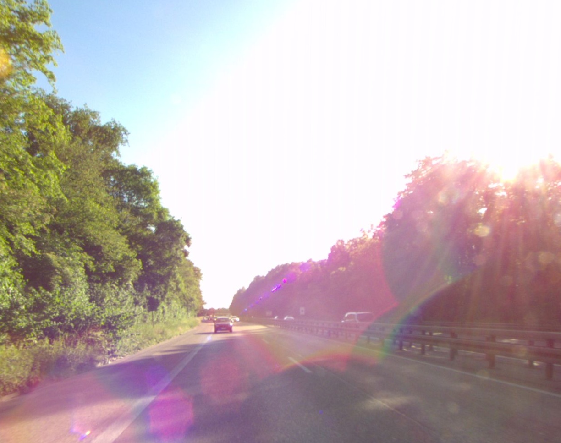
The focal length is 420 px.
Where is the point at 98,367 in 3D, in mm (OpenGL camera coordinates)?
(-6660, -4921, -13042)

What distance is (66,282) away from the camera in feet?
64.8

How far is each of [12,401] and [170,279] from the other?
31.7m

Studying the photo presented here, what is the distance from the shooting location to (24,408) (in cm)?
705

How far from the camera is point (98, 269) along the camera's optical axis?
2458 centimetres

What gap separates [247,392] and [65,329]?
8909 mm

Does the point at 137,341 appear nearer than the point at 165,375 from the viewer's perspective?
No

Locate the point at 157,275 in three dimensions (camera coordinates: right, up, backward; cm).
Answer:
(-1250, -484, -3766)

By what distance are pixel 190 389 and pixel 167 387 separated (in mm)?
704

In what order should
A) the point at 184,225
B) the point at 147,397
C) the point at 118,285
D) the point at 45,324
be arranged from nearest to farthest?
the point at 147,397, the point at 45,324, the point at 118,285, the point at 184,225

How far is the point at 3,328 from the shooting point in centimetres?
1261

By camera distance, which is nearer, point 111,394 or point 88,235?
point 111,394

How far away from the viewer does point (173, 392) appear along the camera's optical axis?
27.8 ft

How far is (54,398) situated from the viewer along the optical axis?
784cm

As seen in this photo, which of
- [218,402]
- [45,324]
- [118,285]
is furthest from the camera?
[118,285]

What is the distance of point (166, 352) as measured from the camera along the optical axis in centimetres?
1795

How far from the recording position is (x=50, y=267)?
19.5 metres

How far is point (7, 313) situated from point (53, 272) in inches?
163

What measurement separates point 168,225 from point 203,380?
100 ft

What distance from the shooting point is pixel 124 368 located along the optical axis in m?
12.9

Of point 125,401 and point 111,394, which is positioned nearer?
point 125,401

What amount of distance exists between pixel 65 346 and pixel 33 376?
5.31 metres

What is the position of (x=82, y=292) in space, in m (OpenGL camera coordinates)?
(-10.96, -3.58, -20.52)
